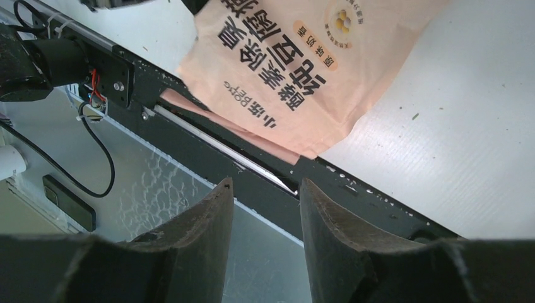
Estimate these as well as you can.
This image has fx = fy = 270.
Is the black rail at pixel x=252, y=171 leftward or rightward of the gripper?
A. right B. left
B. left
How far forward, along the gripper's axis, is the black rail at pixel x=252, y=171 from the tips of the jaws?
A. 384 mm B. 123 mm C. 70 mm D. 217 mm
B. 123 mm
